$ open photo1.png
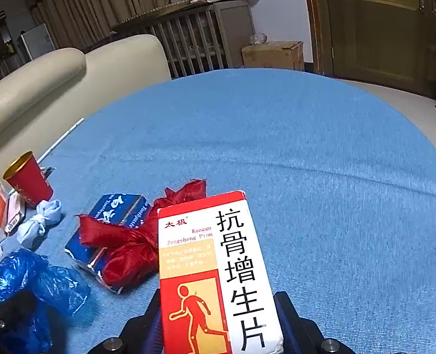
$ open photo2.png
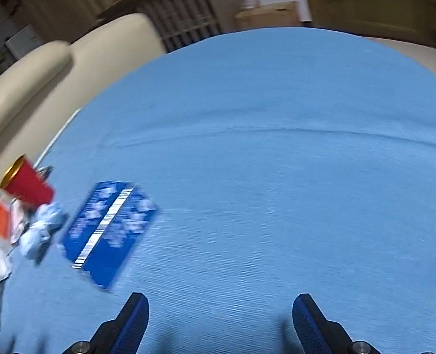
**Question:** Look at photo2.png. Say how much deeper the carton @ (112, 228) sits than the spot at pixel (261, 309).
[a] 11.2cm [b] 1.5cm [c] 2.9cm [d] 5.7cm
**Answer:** d

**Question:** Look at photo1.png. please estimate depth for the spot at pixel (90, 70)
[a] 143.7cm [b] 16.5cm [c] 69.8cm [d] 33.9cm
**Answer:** c

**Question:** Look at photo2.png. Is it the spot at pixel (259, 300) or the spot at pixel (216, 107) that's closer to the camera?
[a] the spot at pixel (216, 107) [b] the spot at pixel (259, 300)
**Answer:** b

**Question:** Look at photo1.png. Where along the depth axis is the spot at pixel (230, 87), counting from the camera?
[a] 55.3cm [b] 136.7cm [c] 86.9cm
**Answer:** a

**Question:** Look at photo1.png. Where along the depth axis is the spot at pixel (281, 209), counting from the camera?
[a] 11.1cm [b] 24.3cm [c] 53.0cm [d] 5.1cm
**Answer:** b

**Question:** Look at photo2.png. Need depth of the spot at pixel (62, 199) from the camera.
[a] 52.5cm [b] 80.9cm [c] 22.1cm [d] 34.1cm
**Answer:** d

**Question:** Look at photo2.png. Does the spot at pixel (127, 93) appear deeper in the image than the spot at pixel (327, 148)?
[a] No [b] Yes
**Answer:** b

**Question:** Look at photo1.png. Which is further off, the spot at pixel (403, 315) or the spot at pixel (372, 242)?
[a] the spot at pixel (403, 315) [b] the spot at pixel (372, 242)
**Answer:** b

